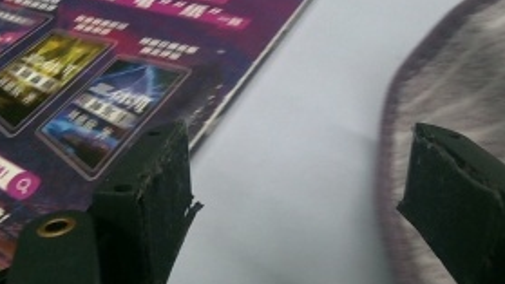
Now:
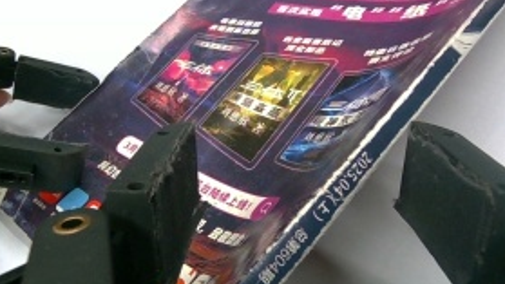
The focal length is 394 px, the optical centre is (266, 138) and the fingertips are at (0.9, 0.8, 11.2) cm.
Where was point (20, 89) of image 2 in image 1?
out of view
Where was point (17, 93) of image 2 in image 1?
out of view
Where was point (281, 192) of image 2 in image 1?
[40, 171]
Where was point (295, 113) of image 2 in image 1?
[66, 87]
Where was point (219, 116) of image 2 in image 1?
out of view
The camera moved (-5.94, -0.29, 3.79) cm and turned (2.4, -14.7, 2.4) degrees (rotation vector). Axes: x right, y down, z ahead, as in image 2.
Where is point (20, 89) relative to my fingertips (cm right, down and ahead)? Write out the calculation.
Same point in image 1: out of view, so can't triangulate
Estimated depth ≈ 20.2 cm
Right of the camera = (x - centre x) × depth / focal length = (20 - 266) × 20.2 / 394 = -12.6 cm
Down from the camera = (y - centre y) × depth / focal length = (89 - 138) × 20.2 / 394 = -2.5 cm
From the fingertips = (right, down, depth) - fingertips = (-12.6, -2.5, 20.2) - (0.9, 0.8, 11.2) = (-13.5, -3.3, 9.0) cm
Between the fingers? no
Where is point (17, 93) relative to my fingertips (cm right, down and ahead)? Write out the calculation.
Same point in image 1: out of view, so can't triangulate
Estimated depth ≈ 20.3 cm
Right of the camera ≈ -13.0 cm
Down from the camera ≈ -2.4 cm
From the fingertips = (right, down, depth) - fingertips = (-13.0, -2.4, 20.3) - (0.9, 0.8, 11.2) = (-13.9, -3.2, 9.1) cm
Between the fingers? no
